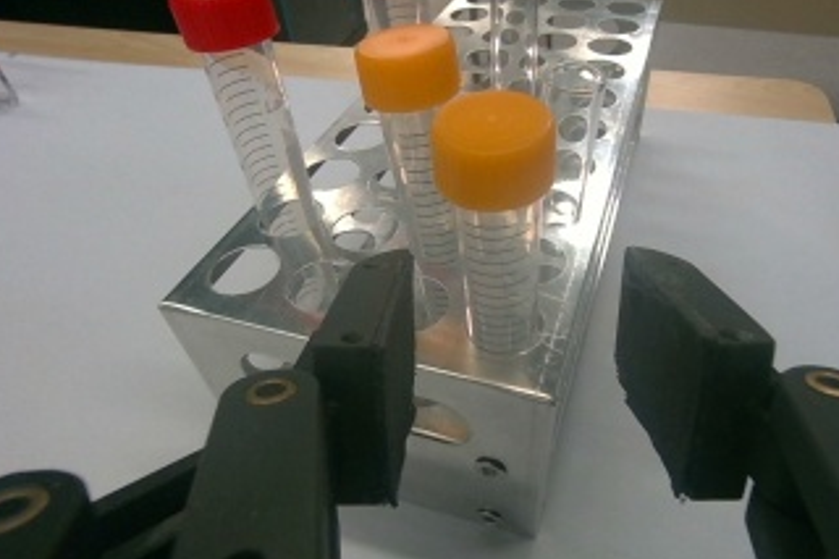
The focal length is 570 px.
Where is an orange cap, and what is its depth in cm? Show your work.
Position in the image: (405, 59)
Endpoints: (360, 77), (453, 60)
Size in the image = √((453 - 360)² + (77 - 60)²) = 95 px
Physical size ≈ 1.9 cm
Distance from the camera = focal length × physical size / size in the image = 570 × 1.9 / 95 = 11.4 cm
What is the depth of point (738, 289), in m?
0.243
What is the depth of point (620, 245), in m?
0.266
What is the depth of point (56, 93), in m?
0.388
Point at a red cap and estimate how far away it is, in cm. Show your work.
Position in the image: (224, 17)
Endpoints: (176, 19), (276, 19)
Size in the image = 276 - 176 = 100 px
Physical size ≈ 2.0 cm
Distance from the camera = focal length × physical size / size in the image = 570 × 2.0 / 100 = 11.4 cm
